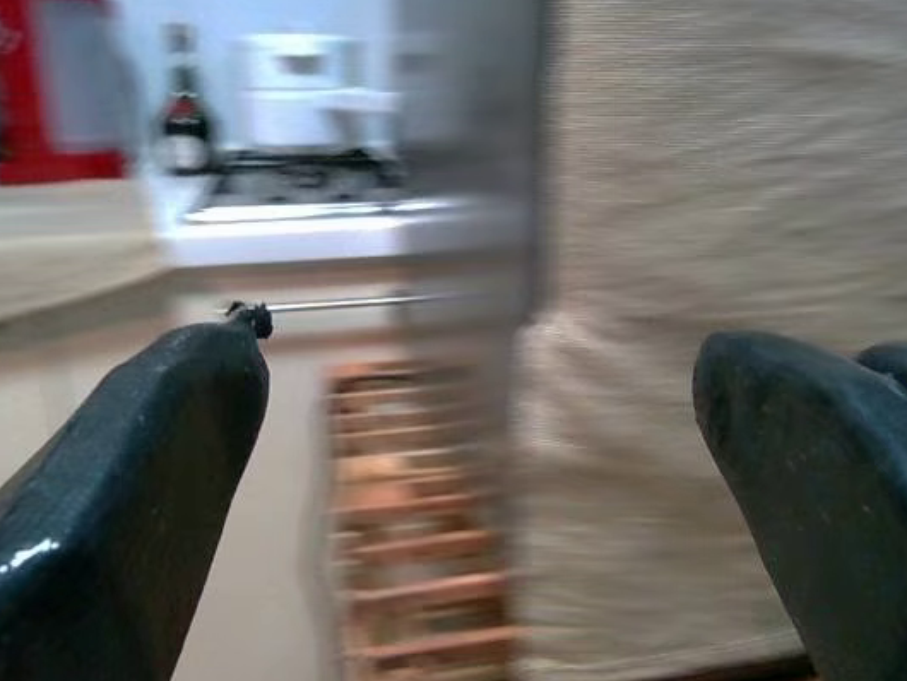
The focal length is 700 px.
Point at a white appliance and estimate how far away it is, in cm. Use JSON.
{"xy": [307, 105], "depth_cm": 97.2}
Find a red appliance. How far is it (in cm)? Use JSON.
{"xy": [40, 40], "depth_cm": 90.9}
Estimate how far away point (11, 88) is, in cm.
92.1
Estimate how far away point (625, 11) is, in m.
0.281
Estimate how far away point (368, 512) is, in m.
0.542
